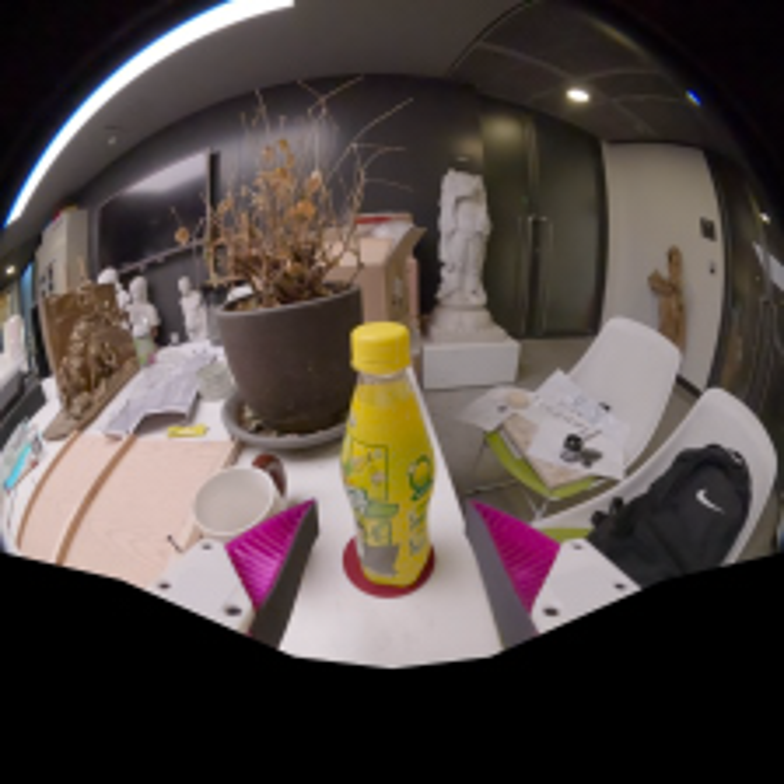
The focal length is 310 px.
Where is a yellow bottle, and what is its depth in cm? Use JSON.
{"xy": [386, 463], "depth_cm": 16.9}
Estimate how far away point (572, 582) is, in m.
0.070
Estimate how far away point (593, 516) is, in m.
0.575
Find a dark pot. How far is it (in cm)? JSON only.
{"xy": [288, 362], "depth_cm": 37.4}
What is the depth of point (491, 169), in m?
2.204
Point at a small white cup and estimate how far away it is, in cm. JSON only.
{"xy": [239, 498], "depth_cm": 26.8}
